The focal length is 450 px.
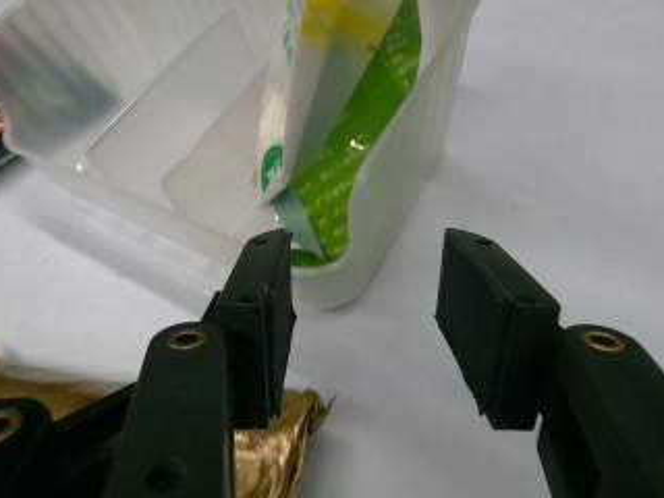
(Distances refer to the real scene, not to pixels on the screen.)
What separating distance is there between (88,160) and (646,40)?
0.33 meters

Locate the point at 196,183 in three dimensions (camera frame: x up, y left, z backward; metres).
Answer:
(0.031, 0.064, -0.211)

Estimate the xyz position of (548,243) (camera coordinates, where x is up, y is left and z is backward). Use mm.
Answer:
(2, -105, -219)

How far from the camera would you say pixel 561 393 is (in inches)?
2.78

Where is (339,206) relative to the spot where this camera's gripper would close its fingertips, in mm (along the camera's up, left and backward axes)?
(23, 5, -61)

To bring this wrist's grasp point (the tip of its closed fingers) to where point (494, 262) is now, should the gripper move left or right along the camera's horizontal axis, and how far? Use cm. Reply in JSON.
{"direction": "right", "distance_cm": 2.4}

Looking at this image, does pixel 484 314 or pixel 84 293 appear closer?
pixel 484 314

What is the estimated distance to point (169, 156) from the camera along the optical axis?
255mm

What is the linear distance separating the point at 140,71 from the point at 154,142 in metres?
0.10

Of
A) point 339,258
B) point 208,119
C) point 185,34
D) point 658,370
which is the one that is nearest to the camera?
point 658,370

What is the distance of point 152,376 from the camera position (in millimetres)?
63

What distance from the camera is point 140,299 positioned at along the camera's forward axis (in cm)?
23.7

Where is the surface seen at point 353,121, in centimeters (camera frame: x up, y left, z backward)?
(4.9, -0.8, -17.4)

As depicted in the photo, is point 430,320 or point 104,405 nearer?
point 104,405

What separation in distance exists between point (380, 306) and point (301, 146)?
0.09 metres

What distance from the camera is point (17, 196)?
29.5 centimetres

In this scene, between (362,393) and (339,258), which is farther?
(362,393)

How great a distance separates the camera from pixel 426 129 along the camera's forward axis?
19.7 cm

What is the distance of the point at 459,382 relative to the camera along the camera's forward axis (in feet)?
0.62

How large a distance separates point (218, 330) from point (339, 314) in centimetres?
14.4

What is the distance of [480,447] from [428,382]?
0.03 metres

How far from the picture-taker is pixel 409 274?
22.1cm

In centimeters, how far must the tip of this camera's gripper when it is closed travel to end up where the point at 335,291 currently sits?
8.2

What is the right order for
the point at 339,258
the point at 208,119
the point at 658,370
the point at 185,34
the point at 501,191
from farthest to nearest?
the point at 185,34 → the point at 208,119 → the point at 501,191 → the point at 339,258 → the point at 658,370

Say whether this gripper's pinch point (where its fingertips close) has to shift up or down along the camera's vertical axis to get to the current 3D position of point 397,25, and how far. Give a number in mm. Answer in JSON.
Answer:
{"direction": "up", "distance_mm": 94}

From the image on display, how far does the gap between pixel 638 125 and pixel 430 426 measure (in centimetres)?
20.1

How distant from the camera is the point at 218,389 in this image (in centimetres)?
6.1
